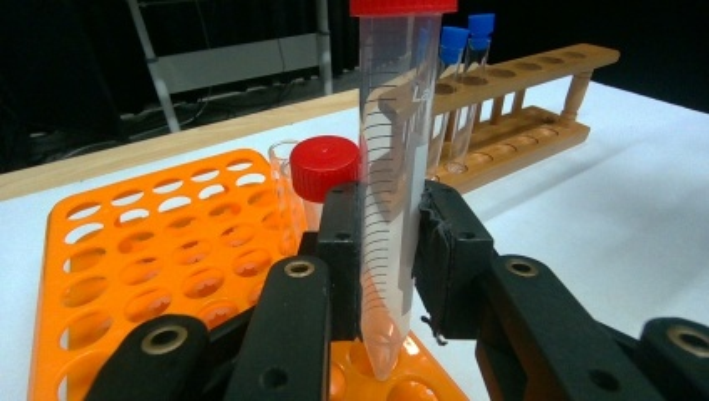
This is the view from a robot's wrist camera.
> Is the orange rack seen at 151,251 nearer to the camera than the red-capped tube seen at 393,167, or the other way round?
the red-capped tube
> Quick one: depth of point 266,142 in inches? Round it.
14 inches
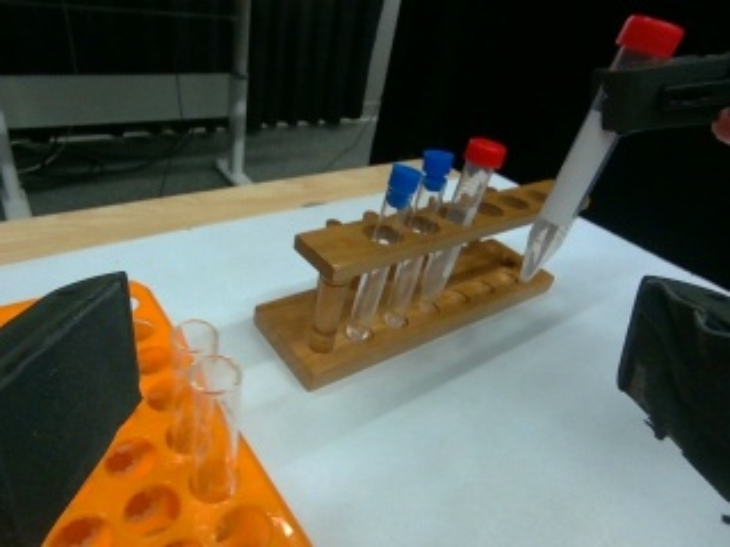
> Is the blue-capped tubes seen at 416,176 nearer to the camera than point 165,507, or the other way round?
point 165,507
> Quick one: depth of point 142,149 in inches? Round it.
79 inches
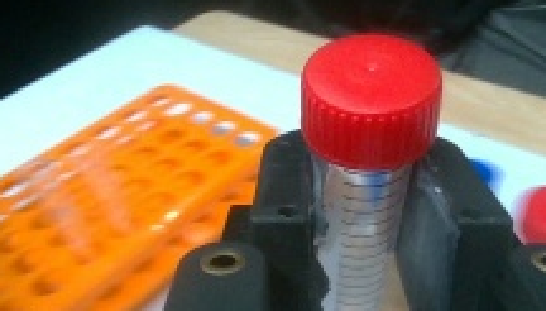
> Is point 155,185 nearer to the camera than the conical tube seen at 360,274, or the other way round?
the conical tube seen at 360,274
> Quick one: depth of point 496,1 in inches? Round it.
73 inches
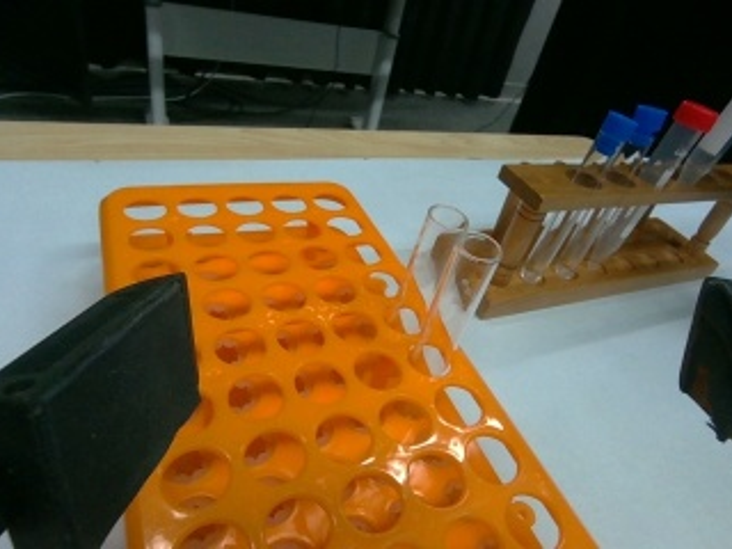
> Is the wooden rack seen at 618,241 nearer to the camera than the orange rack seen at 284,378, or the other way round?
the orange rack
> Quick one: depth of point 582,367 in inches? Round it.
11 inches
